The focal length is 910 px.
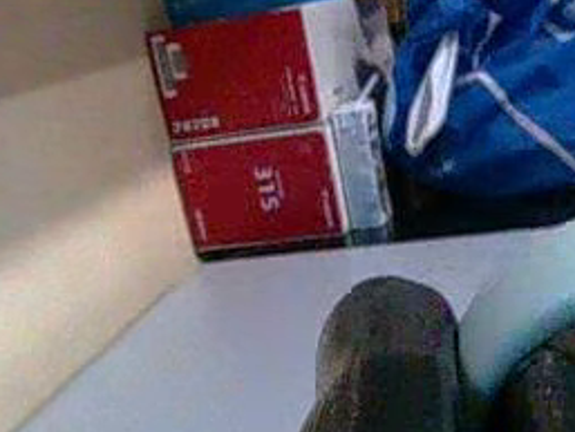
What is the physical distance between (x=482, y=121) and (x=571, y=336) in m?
0.759

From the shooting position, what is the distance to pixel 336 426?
6.8 centimetres

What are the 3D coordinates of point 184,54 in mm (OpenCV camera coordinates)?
(-91, -144, 837)

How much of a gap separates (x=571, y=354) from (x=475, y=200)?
797 millimetres

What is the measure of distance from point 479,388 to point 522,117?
2.514 feet

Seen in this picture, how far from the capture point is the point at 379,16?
1.020m

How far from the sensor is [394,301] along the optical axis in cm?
8.4

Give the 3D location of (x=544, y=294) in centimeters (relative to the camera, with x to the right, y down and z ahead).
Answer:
(2.2, 0.7, 7.6)

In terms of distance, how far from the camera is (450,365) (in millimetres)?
75

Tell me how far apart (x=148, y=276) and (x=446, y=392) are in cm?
74.7

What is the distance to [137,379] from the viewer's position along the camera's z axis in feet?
1.969

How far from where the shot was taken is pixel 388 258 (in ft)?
2.392

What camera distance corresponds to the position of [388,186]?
2.823 feet

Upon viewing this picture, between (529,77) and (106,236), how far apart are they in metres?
0.398

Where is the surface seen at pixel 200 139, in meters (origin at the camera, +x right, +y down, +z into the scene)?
(-0.078, -0.069, 0.852)

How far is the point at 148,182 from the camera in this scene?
0.825 m

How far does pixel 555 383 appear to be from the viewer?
0.072m
